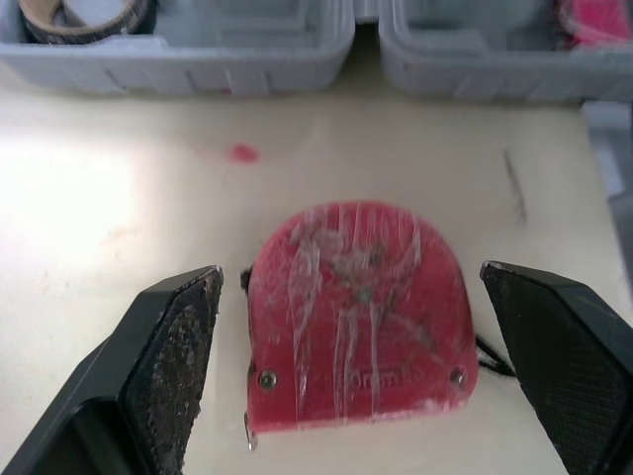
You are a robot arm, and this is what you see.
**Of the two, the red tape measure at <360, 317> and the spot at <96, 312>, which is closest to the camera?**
The red tape measure at <360, 317>, by the look of it.

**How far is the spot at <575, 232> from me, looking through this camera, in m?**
I'd estimate 0.121 m.

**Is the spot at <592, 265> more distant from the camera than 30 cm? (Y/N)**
N

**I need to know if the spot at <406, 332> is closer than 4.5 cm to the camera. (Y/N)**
N

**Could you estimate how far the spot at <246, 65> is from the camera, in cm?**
It's roughly 11.5 cm from the lens.

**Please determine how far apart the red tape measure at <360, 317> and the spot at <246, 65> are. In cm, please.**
That's roughly 8.0 cm.

